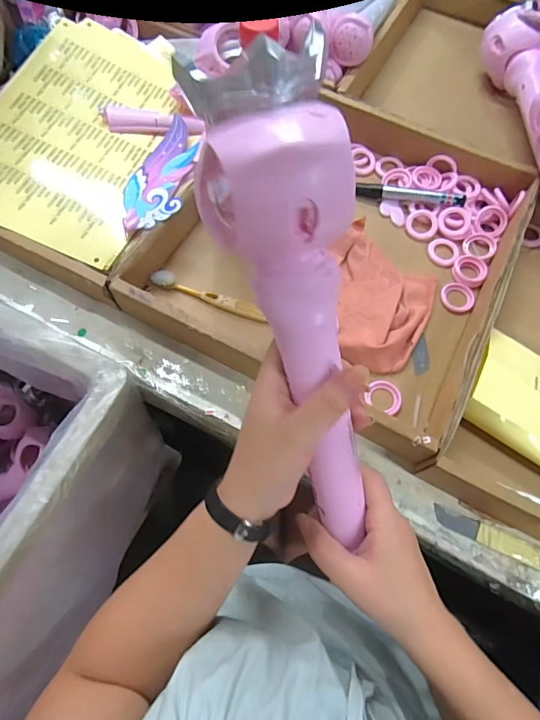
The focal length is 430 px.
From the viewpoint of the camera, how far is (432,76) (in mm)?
651

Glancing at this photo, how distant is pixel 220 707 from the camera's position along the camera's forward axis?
0.237 metres

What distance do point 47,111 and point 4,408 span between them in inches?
17.35

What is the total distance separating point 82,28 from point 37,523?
1.925ft

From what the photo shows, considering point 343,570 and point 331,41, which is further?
point 331,41

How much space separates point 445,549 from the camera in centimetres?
39.4

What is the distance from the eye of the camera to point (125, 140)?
20.29 inches

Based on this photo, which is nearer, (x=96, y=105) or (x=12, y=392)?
(x=96, y=105)

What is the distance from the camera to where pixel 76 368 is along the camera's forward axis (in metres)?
0.416

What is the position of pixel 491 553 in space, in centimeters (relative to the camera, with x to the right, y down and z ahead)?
(20.0, 17.4, 39.1)

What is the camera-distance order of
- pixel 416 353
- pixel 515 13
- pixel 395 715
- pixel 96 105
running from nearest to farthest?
pixel 395 715, pixel 416 353, pixel 96 105, pixel 515 13

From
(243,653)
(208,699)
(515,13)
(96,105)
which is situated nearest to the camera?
(208,699)

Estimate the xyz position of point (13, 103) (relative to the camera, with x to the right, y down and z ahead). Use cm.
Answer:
(-29.4, -29.5, 49.8)

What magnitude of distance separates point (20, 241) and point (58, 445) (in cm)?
20.9

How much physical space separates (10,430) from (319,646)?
607mm

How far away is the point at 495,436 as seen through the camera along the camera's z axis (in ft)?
1.324

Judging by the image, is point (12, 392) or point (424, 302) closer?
point (424, 302)

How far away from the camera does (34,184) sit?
0.468 meters

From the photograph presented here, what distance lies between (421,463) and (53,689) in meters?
0.336

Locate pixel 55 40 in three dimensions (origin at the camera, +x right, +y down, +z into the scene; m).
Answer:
(-0.264, -0.392, 0.533)

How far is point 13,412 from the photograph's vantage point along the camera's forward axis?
0.695m

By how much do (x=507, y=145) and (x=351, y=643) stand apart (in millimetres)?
626

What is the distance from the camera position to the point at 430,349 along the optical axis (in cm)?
46.6
